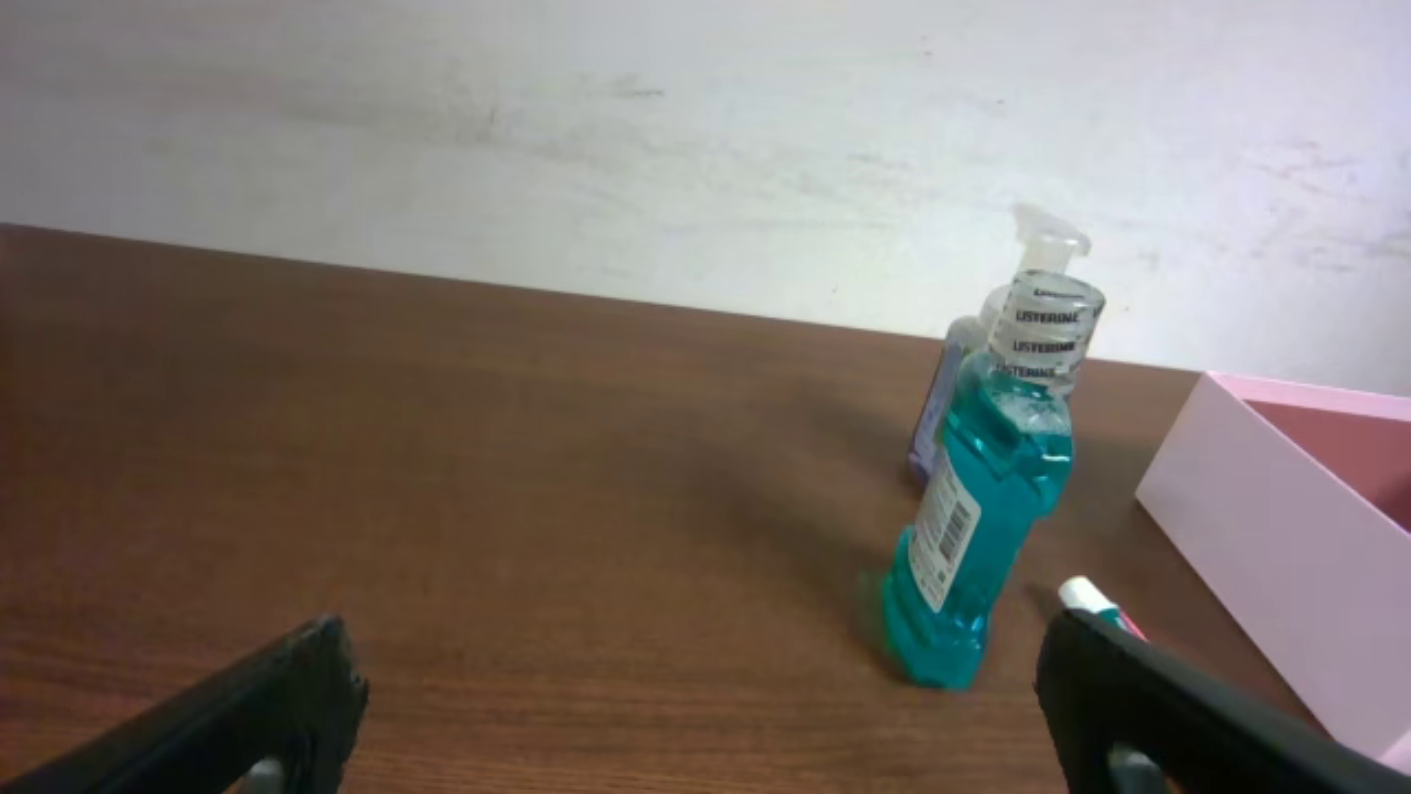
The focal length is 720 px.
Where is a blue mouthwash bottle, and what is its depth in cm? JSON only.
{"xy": [984, 519], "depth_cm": 27.1}
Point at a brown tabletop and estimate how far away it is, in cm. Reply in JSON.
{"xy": [442, 486], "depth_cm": 37.5}
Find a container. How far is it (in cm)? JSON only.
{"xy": [1277, 550], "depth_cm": 35.5}
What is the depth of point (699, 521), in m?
0.381
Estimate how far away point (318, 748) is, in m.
0.086
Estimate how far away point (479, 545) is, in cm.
34.2
